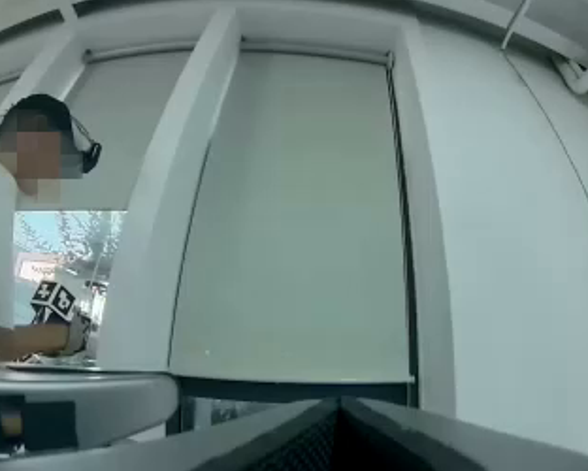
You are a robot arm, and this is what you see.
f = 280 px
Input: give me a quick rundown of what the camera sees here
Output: It's an indoor view of tall windows with pale blinds pulled down, set between white pillars. A person with a blurred face and a dark cap is at the left edge, near a cube with black and white markings. Dark angled parts stick into the bottom of the frame.
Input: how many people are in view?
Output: There is one person in view.
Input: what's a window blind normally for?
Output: It's used to block or soften light coming through a window and to give privacy.
Input: The blind near column 294, row 211 to the point at column 230, row 146, how far? Answer in centimetres.
Output: 35.7
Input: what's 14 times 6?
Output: 14 times 6 is 84.
Input: How far away does the point at column 215, row 357 sit from the point where this was shot? Answer in centimetres.
Output: 75.6
